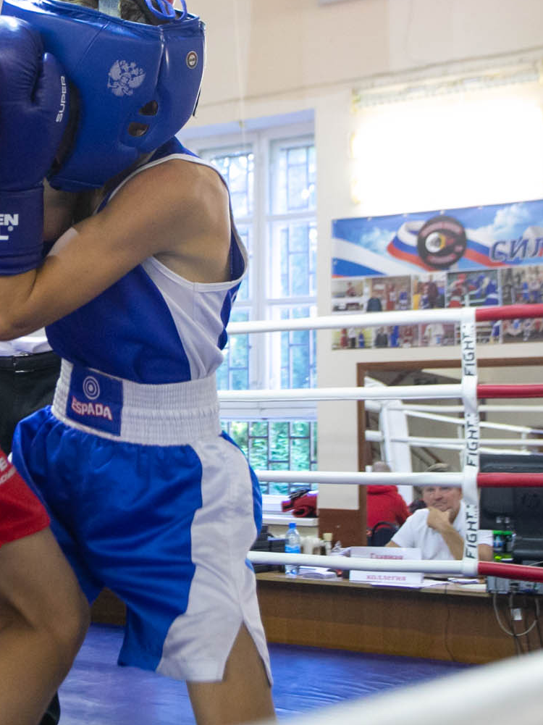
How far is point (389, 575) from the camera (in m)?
4.098
